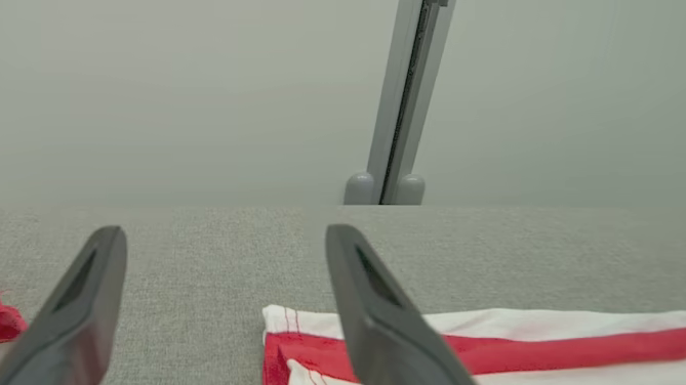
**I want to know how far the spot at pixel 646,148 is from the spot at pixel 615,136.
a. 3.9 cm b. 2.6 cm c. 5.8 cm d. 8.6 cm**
c. 5.8 cm

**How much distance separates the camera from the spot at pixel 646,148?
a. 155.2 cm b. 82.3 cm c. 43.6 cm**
b. 82.3 cm

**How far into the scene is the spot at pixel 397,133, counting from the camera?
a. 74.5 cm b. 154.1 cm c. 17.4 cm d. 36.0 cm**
a. 74.5 cm

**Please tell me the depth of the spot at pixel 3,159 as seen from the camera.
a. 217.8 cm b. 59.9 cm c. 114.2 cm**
b. 59.9 cm

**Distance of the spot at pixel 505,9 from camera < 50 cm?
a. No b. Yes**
a. No

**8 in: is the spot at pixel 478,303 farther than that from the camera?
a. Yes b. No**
a. Yes

